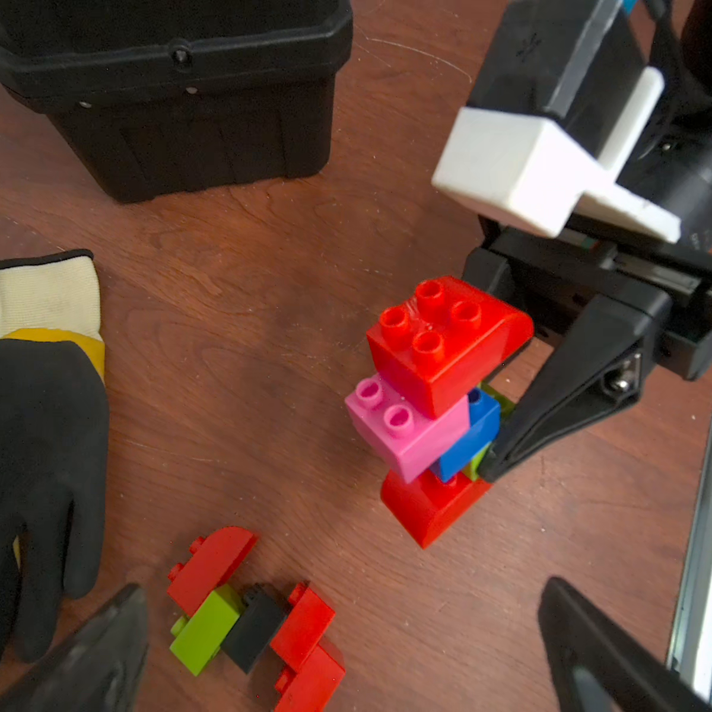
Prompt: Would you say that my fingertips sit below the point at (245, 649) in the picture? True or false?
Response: False.

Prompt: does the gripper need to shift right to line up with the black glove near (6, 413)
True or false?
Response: False

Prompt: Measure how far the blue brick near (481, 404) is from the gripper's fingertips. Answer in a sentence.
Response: The gap from the gripper tips to the blue brick near (481, 404) is around 7.4 centimetres.

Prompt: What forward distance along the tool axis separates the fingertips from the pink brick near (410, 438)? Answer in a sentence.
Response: Only counting the approach direction, the pink brick near (410, 438) is forward of the fingertip plane by 3.4 centimetres.

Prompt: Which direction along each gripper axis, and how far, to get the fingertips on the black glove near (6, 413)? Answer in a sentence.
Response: Move the gripper 21.6 centimetres left, 5.1 centimetres down and 15.0 centimetres forward.

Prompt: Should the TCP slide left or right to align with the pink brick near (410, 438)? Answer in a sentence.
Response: With respect to the fingers, the pink brick near (410, 438) is located on the right.

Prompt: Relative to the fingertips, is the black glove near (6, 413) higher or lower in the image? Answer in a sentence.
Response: In the image, the black glove near (6, 413) appears higher than the fingertips.

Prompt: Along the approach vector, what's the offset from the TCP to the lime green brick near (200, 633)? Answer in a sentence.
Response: Counting only the direction the gripper points, the lime green brick near (200, 633) is ahead of the jaw tips by 6.0 centimetres.

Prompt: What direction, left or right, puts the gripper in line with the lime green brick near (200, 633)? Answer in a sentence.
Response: Relative to the end effector, the lime green brick near (200, 633) falls on the left.

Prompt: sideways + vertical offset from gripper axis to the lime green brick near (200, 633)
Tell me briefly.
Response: You'd move 7.5 centimetres left and 11.6 centimetres down.

